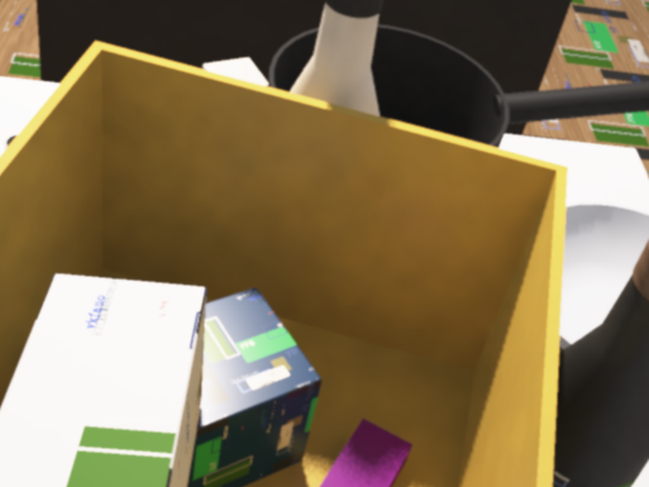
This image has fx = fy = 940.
Which sits further from the lens, the block at (363,474) or the box at (90,450)? -> the block
The bottle at (621,391): less than 20 centimetres from camera? Answer yes or no. -> no
Is it the case that the point at (242,273) lies farther from the camera than the point at (95,430)? Answer yes or no. -> yes
I want to know how far the point at (381,400) is from the camera. [cm] -> 57.3 centimetres
How far is the point at (381,400) to the box at (90,450)? [cm] -> 26.3 centimetres
how far away is the point at (456,221) from the camera in this shot
[cm] -> 52.5 centimetres
